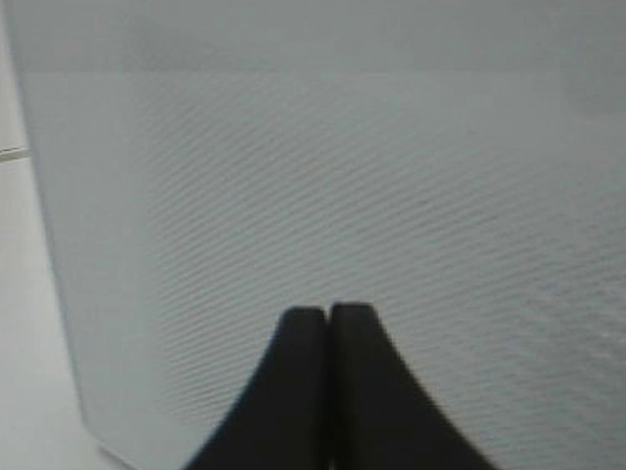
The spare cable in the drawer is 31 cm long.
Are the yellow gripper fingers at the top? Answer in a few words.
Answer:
No, they're black and at the bottom.
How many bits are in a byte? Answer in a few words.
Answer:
Eight bits
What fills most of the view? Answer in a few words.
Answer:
A pale grey, finely ribbed panel
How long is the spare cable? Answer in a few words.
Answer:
31 cm
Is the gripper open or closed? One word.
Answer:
Closed
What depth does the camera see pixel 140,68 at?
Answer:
0.215 m
